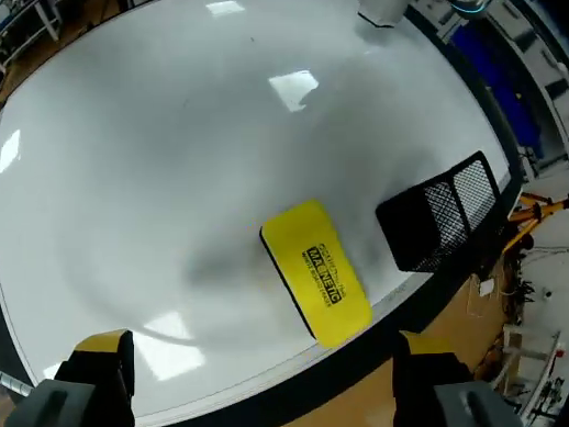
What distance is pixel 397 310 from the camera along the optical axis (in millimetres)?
197

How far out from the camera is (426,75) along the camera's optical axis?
292mm

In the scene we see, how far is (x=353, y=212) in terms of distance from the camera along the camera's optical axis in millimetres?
205

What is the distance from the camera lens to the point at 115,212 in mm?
164

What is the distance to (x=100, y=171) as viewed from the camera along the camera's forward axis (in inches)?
6.59

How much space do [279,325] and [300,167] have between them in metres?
0.136

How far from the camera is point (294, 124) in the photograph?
0.212m

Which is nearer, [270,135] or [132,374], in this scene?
[132,374]

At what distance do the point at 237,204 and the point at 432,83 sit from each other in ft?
1.241

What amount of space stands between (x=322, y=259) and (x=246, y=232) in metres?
0.064

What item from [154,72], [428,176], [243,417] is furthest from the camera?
[428,176]

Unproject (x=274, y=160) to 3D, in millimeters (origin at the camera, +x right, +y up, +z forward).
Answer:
(-9, 46, 200)

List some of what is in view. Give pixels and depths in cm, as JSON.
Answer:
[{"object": "eraser", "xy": [315, 272], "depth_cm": 16.1}]

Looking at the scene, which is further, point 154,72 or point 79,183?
point 154,72

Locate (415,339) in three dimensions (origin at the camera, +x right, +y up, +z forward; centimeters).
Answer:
(5.5, -4.9, 7.3)

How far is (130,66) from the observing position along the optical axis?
0.647ft

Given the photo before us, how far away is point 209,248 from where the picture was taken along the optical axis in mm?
174

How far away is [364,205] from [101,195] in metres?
0.245
